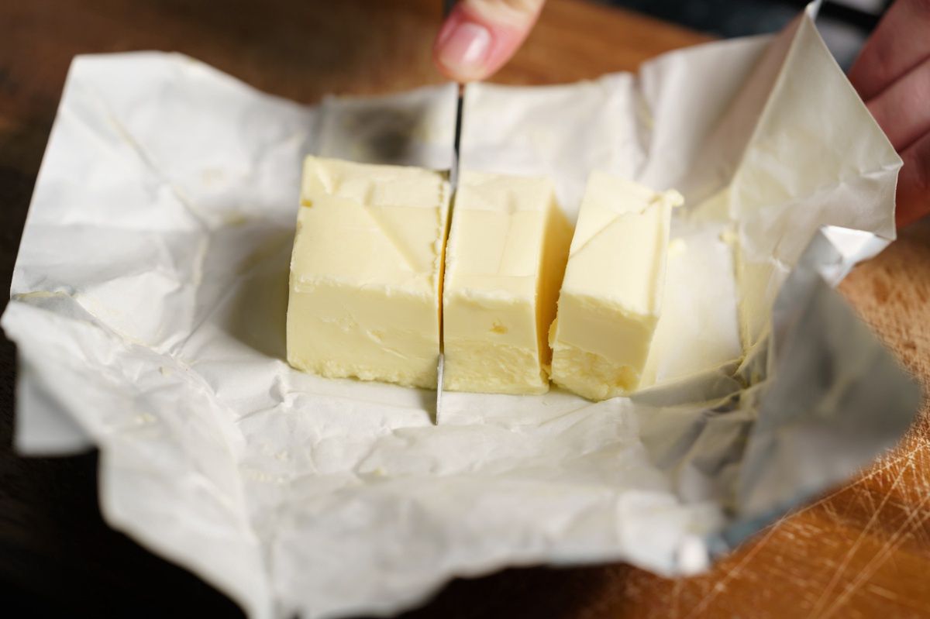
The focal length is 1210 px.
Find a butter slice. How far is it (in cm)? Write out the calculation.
Position in the image: (367, 273)
Opposite edges: (363, 378), (371, 166)
Span in the image = √((371 - 363)² + (378 - 166)²) = 212 px
Actual span ≈ 6.4 cm
Distance from the camera = focal length × actual span / span in the image = 1210 × 6.4 / 212 = 36.5 cm
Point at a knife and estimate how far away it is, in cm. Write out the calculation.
Position in the image: (449, 226)
Opposite edges: (438, 424), (460, 84)
Span in the image = √((460 - 438)² + (424 - 84)²) = 341 px
Actual span ≈ 10.3 cm
Distance from the camera = focal length × actual span / span in the image = 1210 × 10.3 / 341 = 36.5 cm
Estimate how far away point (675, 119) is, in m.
0.439
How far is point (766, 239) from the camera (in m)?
0.394
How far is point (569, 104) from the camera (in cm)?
45.1
